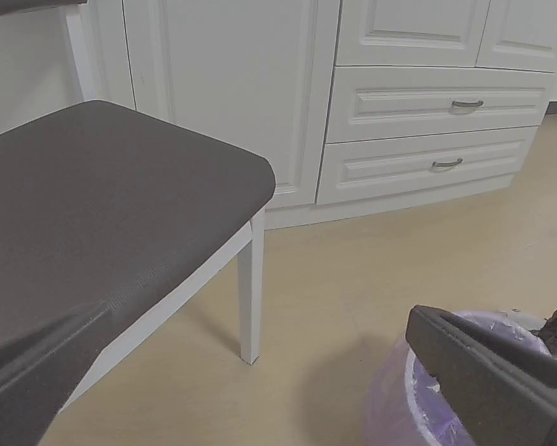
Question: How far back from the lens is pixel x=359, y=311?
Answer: 28.8 inches

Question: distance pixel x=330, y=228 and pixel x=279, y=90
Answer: 17.0 inches

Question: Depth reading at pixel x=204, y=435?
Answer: 20.5 inches

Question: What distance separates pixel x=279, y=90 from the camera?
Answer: 24.5 inches

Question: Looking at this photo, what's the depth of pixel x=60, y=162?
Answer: 12.7 inches

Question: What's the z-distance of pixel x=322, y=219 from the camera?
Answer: 36.4 inches

